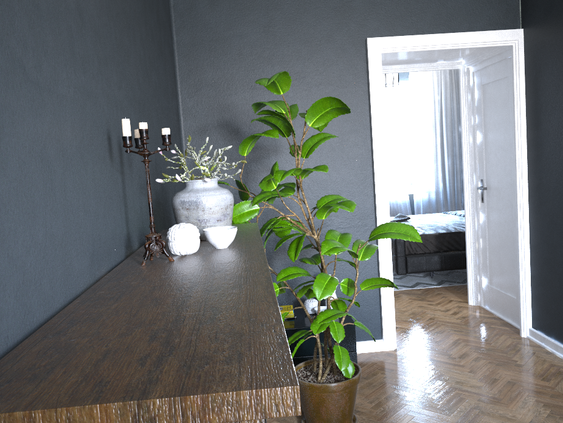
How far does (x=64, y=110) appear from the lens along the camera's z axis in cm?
130

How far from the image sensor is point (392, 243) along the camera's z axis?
19.3 ft

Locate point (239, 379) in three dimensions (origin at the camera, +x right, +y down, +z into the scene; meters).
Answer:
(-0.05, 0.22, 0.70)

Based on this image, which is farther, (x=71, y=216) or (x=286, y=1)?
(x=286, y=1)

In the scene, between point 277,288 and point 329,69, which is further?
point 329,69

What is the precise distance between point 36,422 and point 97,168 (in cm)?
102

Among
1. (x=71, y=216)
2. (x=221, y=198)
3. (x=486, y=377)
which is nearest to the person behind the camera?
(x=71, y=216)

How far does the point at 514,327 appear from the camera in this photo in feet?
14.3

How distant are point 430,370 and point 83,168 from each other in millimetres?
2902

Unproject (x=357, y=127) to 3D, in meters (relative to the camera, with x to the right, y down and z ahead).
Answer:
(0.55, -0.61, 3.90)

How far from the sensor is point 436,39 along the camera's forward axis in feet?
12.6

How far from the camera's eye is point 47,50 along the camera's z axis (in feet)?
3.99

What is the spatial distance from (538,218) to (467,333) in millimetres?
1064

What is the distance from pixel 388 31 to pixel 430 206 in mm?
5171

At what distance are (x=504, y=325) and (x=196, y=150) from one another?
9.30 feet

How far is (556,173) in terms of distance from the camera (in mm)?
3612

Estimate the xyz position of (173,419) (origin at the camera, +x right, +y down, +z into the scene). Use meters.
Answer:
(-0.13, 0.25, 0.66)

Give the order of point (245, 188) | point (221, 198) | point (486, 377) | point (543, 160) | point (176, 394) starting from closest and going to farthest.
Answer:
point (176, 394)
point (221, 198)
point (245, 188)
point (486, 377)
point (543, 160)

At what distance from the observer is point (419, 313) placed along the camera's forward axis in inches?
193

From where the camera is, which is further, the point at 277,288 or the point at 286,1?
the point at 286,1

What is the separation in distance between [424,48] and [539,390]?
2375 mm

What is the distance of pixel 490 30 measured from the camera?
3.87 metres

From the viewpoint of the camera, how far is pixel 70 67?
54.2 inches
